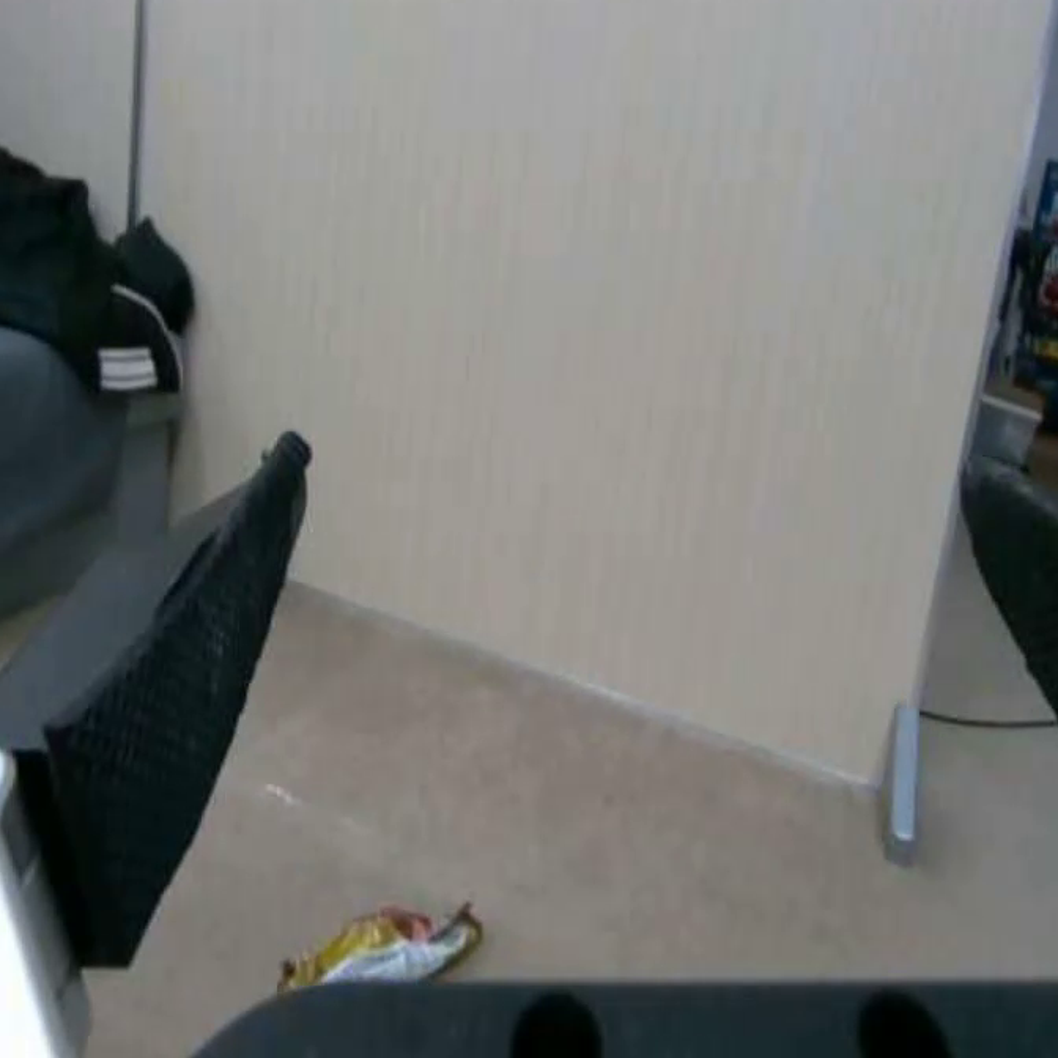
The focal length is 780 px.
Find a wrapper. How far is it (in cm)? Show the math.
Location: (378, 948)
Edges: (310, 952), (483, 938)
Span in pixels = sqrt((483 - 310)^2 + (952 - 938)^2) = 174 px
Physical span ≈ 15.5 cm
Distance from the camera = focal length * physical span / span in pixels = 780 * 15.5 / 174 = 69.5 cm
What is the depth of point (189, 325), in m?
1.269
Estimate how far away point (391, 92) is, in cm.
114.0
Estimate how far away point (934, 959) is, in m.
0.836
